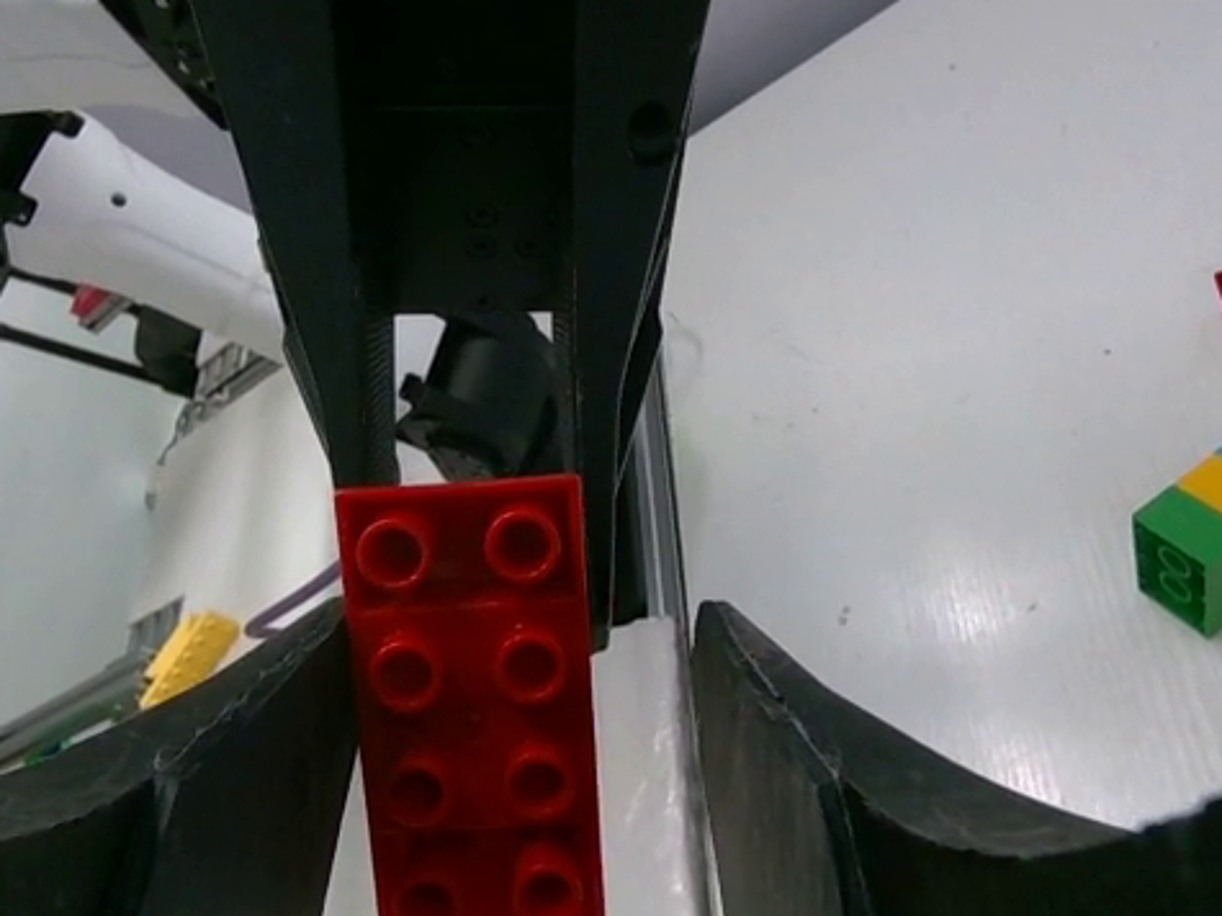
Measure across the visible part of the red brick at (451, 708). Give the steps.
Actual span ≈ 3.0 cm
Endpoints: (359, 714), (590, 699)
Span in the image = √((590 − 359)² + (714 − 699)²) = 231 px
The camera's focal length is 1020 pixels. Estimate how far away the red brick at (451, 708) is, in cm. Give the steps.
Depth = focal length × actual span ÷ span in the image = 1020 × 3.0 ÷ 231 = 13.2 cm
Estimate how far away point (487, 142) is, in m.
0.167
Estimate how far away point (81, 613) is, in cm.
235.6
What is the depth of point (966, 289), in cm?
49.8
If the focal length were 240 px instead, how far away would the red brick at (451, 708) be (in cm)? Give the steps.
Depth = focal length × actual span ÷ span in the image = 240 × 3.0 ÷ 231 = 3.1 cm
